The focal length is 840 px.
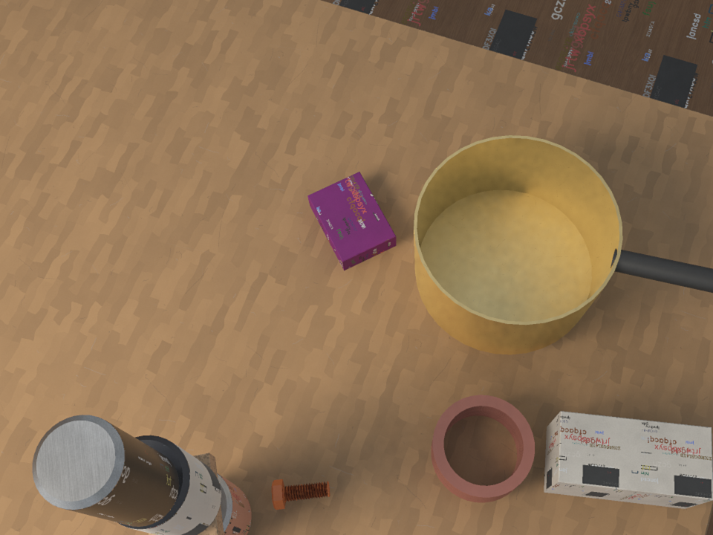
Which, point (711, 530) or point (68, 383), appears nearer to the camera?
point (68, 383)

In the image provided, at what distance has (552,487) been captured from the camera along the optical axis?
791mm

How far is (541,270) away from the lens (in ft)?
2.997

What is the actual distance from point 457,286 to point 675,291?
0.232 m

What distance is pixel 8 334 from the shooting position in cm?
92.2

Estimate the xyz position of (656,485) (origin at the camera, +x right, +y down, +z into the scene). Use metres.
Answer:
(0.268, 0.194, 0.751)

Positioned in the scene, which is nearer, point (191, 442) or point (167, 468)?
point (167, 468)

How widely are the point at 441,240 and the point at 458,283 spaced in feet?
0.176

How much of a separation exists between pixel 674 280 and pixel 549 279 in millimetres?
154

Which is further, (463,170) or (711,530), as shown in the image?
(711,530)

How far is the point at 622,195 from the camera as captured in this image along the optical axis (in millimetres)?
945

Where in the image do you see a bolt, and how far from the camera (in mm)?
(296, 492), 828 mm

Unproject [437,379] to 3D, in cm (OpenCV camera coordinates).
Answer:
(8.4, 11.7, 88.0)

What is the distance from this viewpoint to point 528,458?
79.9cm

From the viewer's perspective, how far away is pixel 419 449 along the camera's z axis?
85.5cm

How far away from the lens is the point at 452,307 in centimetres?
80.8

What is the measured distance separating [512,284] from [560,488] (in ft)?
0.735

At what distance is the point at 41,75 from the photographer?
1043mm
